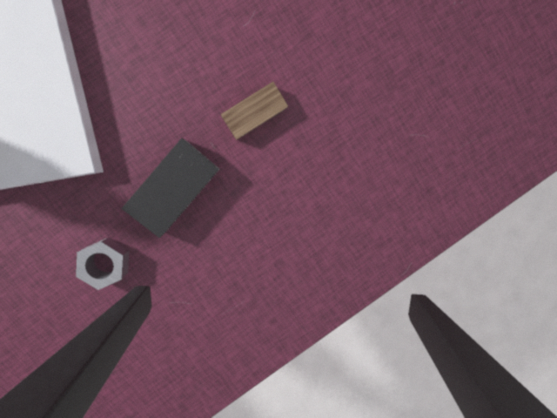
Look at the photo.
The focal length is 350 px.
camera to the box at (41, 98) distance pls
(in centimetres)

29.1 cm

Along the optical axis, what's the offset from the block at (254, 111) to the point at (251, 396) in centimetres?

96.9 cm

How far from the nut at (93, 273) is the block at (254, 111) in centimetres?

20.9 cm

Say which is more distant from the camera: the nut at (93, 273) or the point at (378, 416).

The point at (378, 416)

Quick one: the point at (479, 326) nearer the lens than the point at (210, 22)? (Y/N)

N

checking depth order, the point at (477, 36) or the point at (403, 309) nearer the camera?

The point at (477, 36)

distance from camera to the point at (184, 96) in centimetres?

32.4 cm

